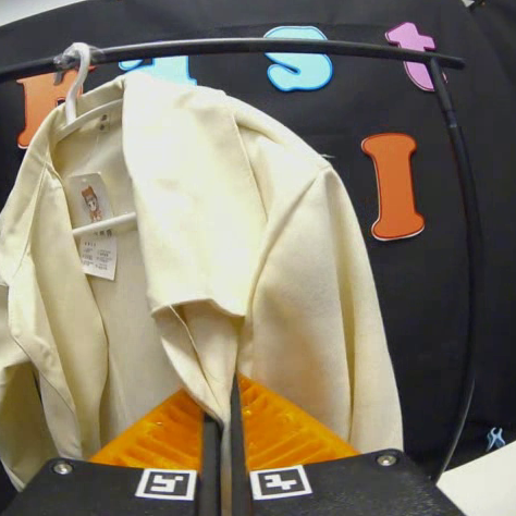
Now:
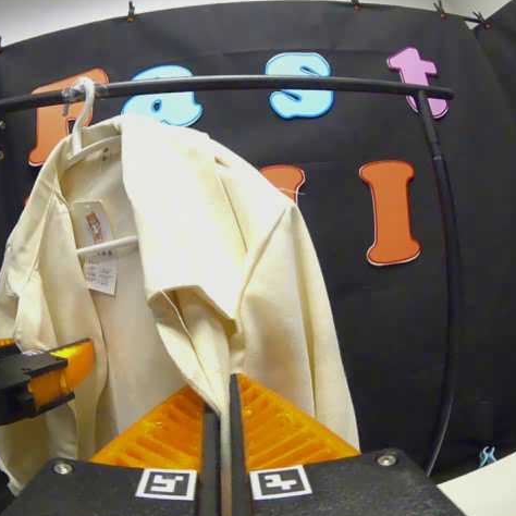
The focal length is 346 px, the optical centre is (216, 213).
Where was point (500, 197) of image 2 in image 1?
[502, 173]
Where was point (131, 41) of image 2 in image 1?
[121, 20]
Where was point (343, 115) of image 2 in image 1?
[343, 88]
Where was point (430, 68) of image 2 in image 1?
[429, 42]
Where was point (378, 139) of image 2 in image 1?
[379, 112]
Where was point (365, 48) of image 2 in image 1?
[363, 22]
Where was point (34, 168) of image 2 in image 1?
[23, 149]
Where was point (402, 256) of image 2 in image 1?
[406, 231]
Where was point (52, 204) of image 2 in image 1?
[44, 179]
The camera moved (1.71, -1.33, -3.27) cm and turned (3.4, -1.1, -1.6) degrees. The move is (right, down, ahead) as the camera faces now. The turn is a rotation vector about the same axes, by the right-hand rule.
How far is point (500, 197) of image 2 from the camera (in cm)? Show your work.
Same point in image 1: (502, 173)
Lens distortion: too large to triangulate
Depth by eye ≈ 84.4 cm
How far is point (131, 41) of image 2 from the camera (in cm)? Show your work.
Same point in image 1: (121, 20)
Lens distortion: too large to triangulate
Depth by eye ≈ 105.8 cm
